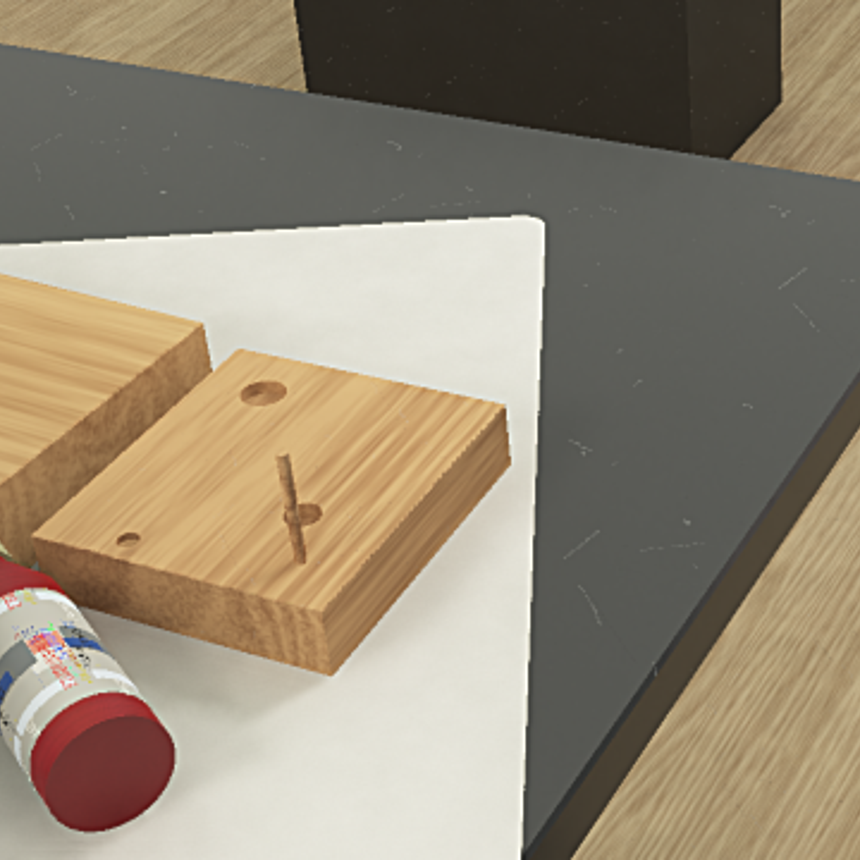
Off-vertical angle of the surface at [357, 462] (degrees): 90
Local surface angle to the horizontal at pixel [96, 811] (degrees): 90
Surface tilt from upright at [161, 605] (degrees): 0
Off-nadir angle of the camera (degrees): 57
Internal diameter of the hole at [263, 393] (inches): 0.8
